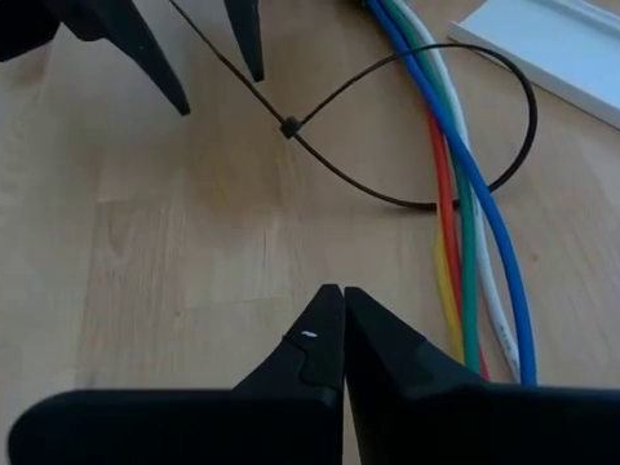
Which is nearer to us in this shot, the ziptie located at (291,127) or the point at (62,377)?
=> point at (62,377)
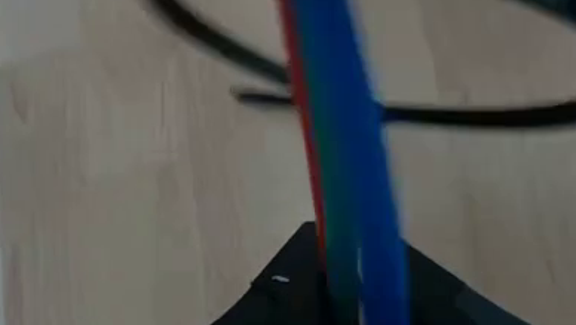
Which is nearer to us in this shot, the point at (527,175) or the point at (101,258)?
=> point at (527,175)
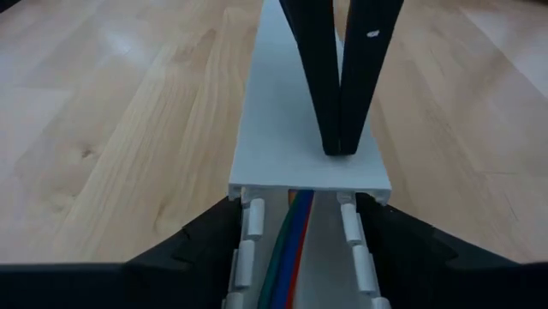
Which is nearer to us in this shot, the white cover strip located at (300,129) or the point at (185,232)?
=> point at (185,232)
